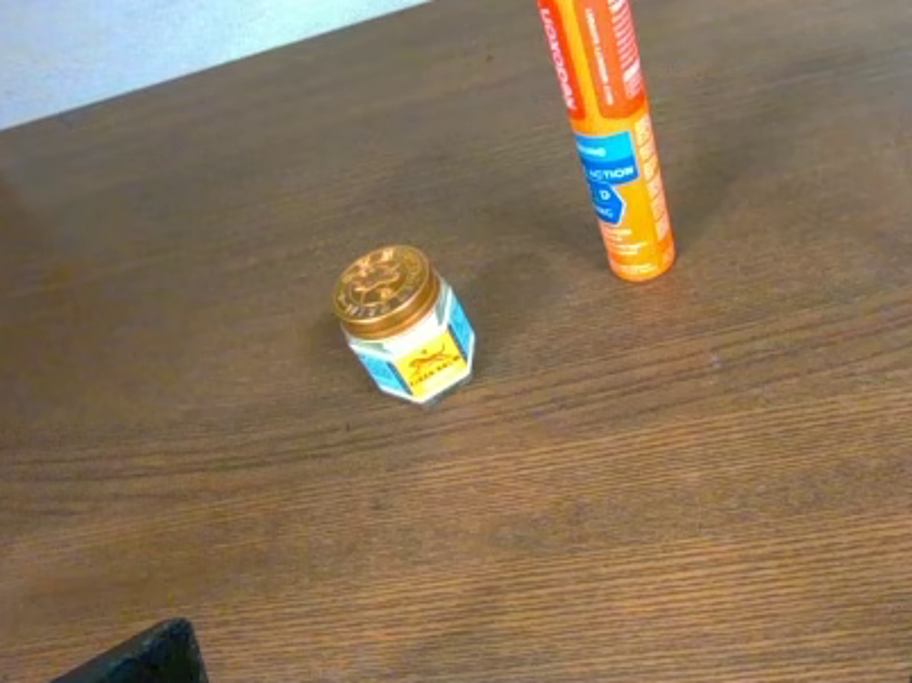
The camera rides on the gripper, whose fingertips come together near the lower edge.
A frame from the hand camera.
Distance the end effector must still advance to come level with the orange tube? [cm] No need to be exact.
Answer: 20
How far are the gripper fingertips from the jar? [cm] No need to be exact.
Answer: 19
need to line up on the orange tube, how much each way
[cm] No need to be exact. Positive means right and down.
Answer: [1, -4]
